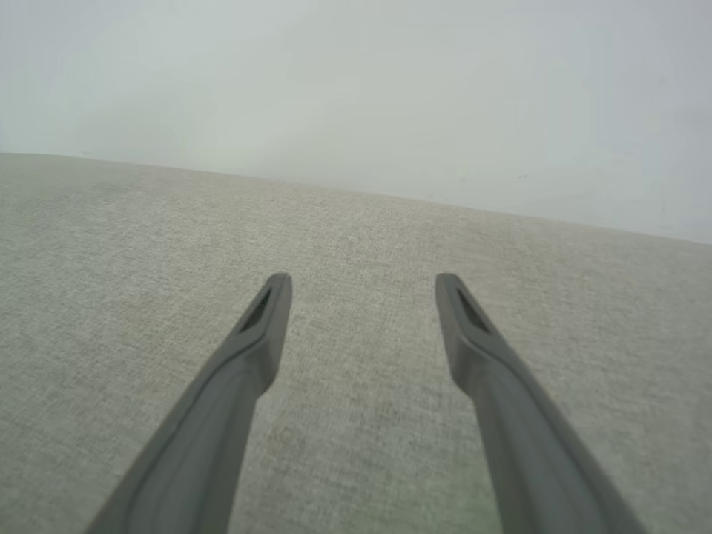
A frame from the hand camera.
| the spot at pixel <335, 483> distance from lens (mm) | 107 |
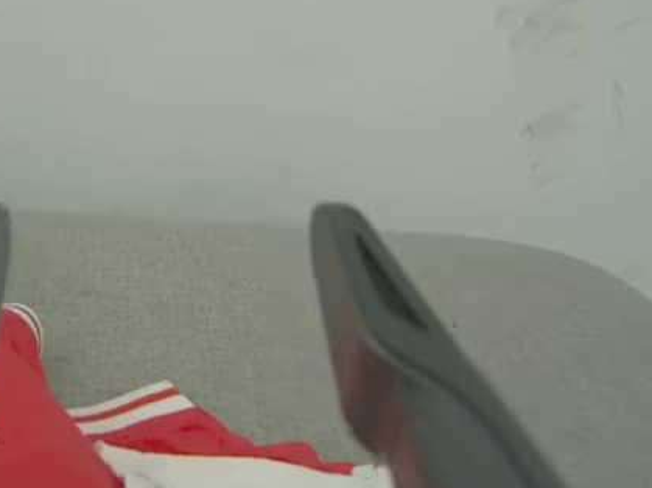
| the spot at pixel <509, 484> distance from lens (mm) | 74 |
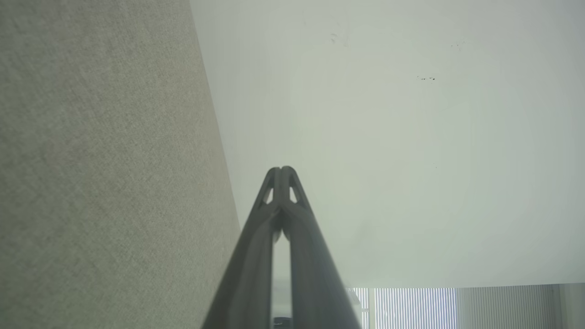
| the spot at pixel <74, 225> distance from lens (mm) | 135 |
